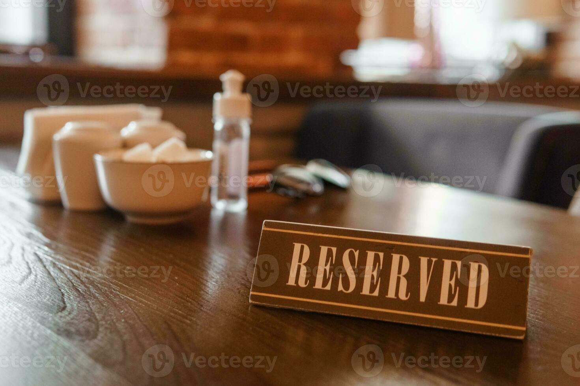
Operator: The brown wooden sign seen at <393, 278> nearer to the lens than the white ceramic bowl seen at <153, 186>? True or false?
Robot: true
Operator: I'd like to know how much farther the spot at <112, 141> is than the spot at <306, 327> from where the camera is.
Robot: 22 centimetres
Operator: How far apart, point to point, are the white ceramic bowl seen at <153, 186> and the brown wooden sign seen at <393, 278>?
Robot: 23 centimetres
Operator: Looking at this photo, what's the depth of the spot at <390, 299>?
Robot: 50 centimetres
